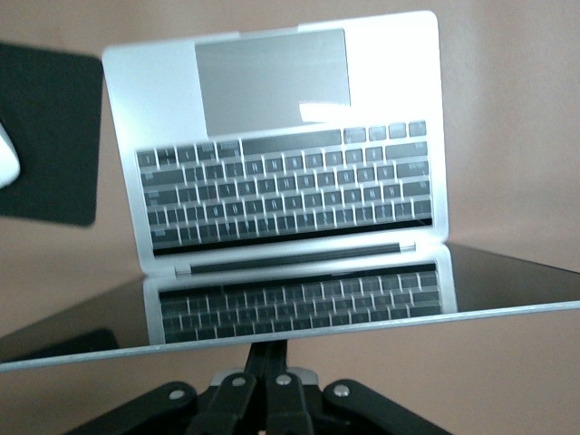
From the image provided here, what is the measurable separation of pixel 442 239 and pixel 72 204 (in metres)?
0.364

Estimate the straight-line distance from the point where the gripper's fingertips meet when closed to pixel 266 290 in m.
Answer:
0.182

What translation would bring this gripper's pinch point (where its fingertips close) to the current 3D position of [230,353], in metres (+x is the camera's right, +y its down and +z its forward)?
(-0.054, 0.075, 0.199)

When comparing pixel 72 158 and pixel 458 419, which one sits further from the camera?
pixel 458 419

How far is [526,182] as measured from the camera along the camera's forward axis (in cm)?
34.0

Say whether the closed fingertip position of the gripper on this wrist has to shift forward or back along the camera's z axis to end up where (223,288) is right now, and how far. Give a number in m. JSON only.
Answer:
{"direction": "forward", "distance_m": 0.183}

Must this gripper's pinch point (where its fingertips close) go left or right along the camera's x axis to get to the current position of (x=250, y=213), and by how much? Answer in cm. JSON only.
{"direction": "left", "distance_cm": 3.0}

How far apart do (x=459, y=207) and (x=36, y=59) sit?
1.385ft

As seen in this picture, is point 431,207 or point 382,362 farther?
point 382,362

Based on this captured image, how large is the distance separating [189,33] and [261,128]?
0.108m

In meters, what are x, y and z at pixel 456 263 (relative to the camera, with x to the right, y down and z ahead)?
(0.161, 0.041, 0.345)

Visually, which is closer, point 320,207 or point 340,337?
point 320,207

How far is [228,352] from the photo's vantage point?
362 millimetres

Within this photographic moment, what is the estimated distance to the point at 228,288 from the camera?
0.347 metres

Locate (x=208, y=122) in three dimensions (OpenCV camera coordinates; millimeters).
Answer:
(-78, -91, 324)

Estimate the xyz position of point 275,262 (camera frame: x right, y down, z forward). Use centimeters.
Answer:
(-1.7, 4.0, 34.5)

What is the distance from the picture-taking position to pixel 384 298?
0.333m

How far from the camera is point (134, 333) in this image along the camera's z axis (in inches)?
13.31

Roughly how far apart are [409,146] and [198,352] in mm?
294

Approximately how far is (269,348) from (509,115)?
32.3cm

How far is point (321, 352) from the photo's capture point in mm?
364

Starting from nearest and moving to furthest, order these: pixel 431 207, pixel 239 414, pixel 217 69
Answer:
pixel 239 414 < pixel 217 69 < pixel 431 207

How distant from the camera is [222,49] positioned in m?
0.316

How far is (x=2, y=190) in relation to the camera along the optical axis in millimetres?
337

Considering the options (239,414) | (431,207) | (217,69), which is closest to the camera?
(239,414)

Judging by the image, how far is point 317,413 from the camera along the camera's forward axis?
0.351 ft

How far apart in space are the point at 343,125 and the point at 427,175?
0.305 feet
